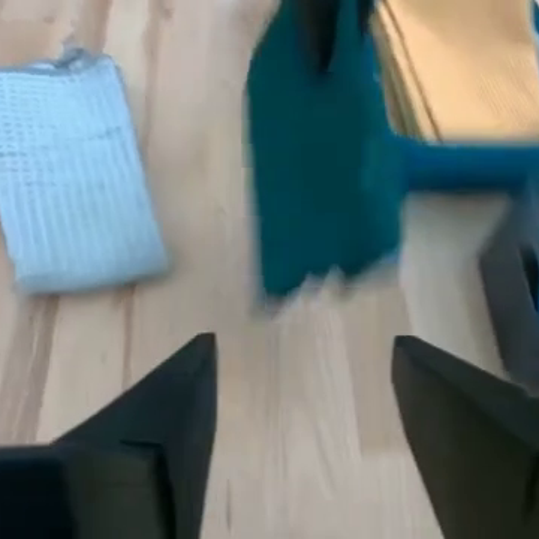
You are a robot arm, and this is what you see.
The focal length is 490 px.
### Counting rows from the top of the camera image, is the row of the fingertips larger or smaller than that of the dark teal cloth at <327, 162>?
larger

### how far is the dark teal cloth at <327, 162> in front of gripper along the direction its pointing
around 97 mm

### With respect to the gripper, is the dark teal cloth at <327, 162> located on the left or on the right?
right

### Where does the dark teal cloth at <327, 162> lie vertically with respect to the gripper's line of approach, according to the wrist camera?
29 mm up

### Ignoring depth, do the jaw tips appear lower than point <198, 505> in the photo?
no

